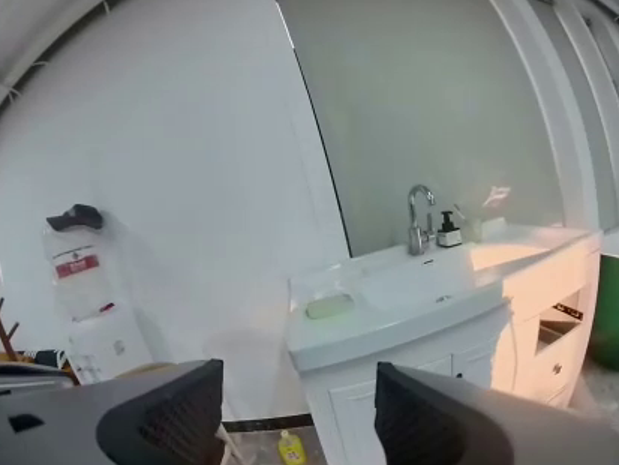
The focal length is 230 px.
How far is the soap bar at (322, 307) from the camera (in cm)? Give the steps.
Actual size ≈ 13.4 cm
Opposite edges: (305, 312), (353, 300)
Apparent size = sqrt((353 - 305)^2 + (312 - 300)^2) = 49 px
Distance = focal length * actual size / apparent size = 230 * 13.4 / 49 = 62.9 cm
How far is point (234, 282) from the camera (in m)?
0.928
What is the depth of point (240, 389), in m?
0.996
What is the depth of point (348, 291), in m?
0.698
